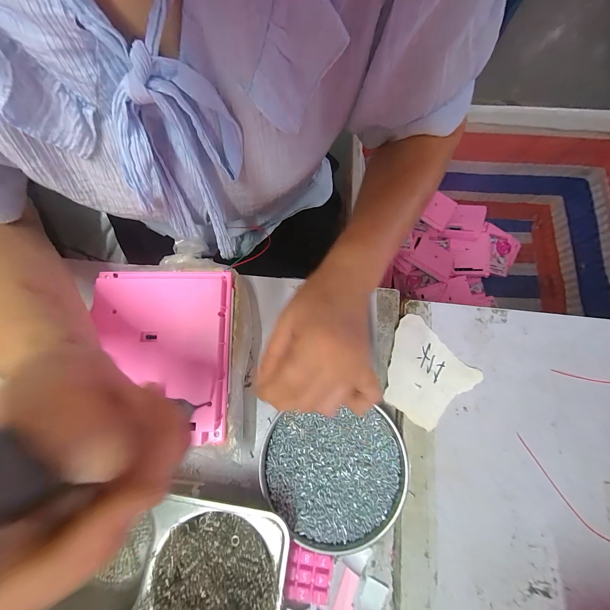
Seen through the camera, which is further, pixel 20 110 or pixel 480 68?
pixel 480 68

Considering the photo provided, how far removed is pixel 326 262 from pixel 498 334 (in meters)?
0.21

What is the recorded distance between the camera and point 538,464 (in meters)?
0.26

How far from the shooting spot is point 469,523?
0.25m

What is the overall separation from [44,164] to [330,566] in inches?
16.20

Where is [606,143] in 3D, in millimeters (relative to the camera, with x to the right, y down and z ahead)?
(846, -454, 751)

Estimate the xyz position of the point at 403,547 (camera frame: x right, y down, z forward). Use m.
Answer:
(0.091, 0.223, 0.246)

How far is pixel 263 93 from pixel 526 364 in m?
0.35

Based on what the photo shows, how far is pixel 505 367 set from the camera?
0.28m

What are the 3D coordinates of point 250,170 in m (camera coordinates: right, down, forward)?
(-0.048, -0.119, 0.237)

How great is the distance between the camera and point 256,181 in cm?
24.9

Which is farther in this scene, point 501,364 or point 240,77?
point 501,364

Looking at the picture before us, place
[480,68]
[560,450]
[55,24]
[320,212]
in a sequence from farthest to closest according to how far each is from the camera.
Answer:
[320,212] → [560,450] → [480,68] → [55,24]

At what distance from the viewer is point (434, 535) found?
24.7 cm

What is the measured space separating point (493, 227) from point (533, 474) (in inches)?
39.39

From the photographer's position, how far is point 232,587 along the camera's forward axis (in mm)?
217

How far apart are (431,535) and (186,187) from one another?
0.39 metres

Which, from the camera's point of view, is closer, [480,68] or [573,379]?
[480,68]

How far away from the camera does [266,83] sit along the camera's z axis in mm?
179

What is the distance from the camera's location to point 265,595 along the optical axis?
214 mm

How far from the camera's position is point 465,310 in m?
0.30

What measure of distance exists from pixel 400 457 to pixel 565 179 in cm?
118.0

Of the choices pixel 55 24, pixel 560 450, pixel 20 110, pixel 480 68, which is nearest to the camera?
pixel 55 24
